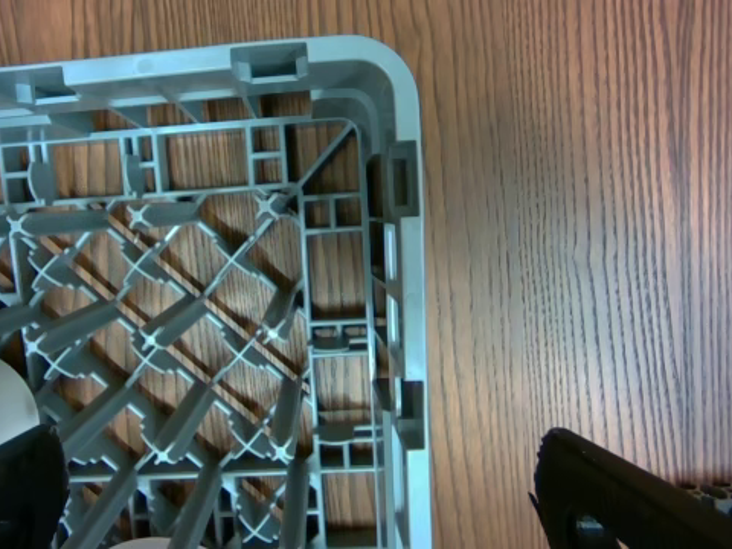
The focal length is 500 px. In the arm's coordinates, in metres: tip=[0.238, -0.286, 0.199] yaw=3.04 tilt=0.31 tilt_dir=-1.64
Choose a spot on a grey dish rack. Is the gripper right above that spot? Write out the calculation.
Grey dish rack: pixel (14, 112)
Where the gripper would land: (304, 291)
Offset right in the picture ≈ -0.135 m
Offset up in the picture ≈ 0.092 m
Picture right, in the arm's axes = (cos(yaw), sin(yaw)) = (cos(3.04), sin(3.04)) = (-0.995, 0.101)
Picture up, in the arm's axes = (-sin(yaw), cos(yaw)) = (-0.101, -0.995)
Move = offset right × picture right + offset up × picture up = -0.135 × (-0.995, 0.101) + 0.092 × (-0.101, -0.995) = (0.125, -0.105) m
Goal = tip + move = (0.238, -0.286) + (0.125, -0.105) = (0.363, -0.391) m
Length of the move = √(0.125² + (-0.105)²) = 0.163 m
Lined up (within 0.02 m)? 0.163 ≥ 0.02, so no
